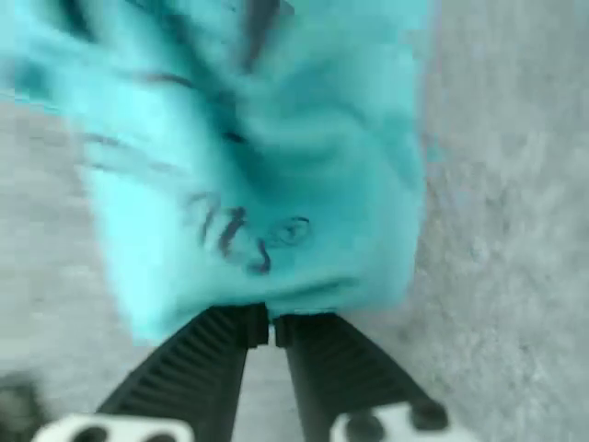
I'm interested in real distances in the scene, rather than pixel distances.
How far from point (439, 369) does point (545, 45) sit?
134mm

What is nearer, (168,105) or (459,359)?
(168,105)

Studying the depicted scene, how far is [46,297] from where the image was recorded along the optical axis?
18.0cm

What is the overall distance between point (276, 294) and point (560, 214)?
4.72 inches

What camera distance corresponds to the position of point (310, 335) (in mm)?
107

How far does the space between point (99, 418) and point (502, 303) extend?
6.04 inches

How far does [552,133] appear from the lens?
0.532ft

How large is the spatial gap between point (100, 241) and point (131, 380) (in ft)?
0.332

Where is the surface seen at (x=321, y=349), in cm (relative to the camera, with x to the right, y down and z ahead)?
(0.7, 3.1, 10.1)

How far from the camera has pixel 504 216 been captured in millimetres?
166

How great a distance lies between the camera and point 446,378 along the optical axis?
174 mm

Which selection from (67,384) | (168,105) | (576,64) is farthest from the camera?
(67,384)

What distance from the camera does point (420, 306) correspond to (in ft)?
0.562

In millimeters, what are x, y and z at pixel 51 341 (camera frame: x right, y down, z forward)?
(-105, 52, 182)

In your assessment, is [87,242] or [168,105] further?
[87,242]

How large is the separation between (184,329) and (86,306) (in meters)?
0.096

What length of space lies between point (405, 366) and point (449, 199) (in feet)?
0.236

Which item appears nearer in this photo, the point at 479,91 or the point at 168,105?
the point at 168,105

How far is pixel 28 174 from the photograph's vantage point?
0.174 m

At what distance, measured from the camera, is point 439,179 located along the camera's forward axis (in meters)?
0.166

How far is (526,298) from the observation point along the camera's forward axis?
17.0cm

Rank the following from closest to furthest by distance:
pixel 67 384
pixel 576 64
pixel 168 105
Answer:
pixel 168 105 → pixel 576 64 → pixel 67 384

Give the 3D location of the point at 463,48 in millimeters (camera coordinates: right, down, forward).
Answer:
(66, -67, 160)
